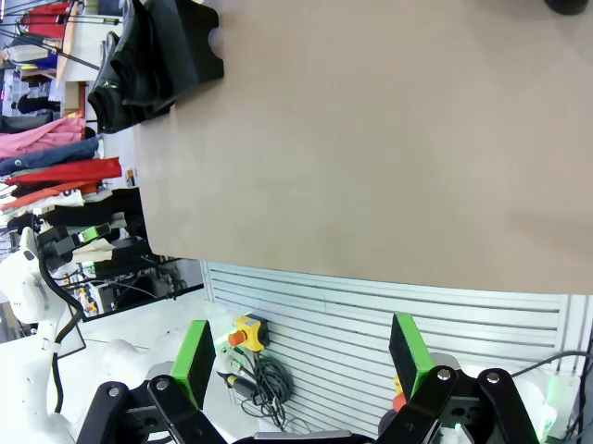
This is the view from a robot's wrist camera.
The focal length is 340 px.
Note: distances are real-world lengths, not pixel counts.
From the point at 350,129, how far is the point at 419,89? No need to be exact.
112 mm
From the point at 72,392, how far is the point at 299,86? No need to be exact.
1081 mm
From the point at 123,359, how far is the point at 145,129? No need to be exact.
658 mm
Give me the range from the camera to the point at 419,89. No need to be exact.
357 mm
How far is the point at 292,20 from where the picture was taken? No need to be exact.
461 mm
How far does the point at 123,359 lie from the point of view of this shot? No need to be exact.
770 mm
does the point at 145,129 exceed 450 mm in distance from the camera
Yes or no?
Yes
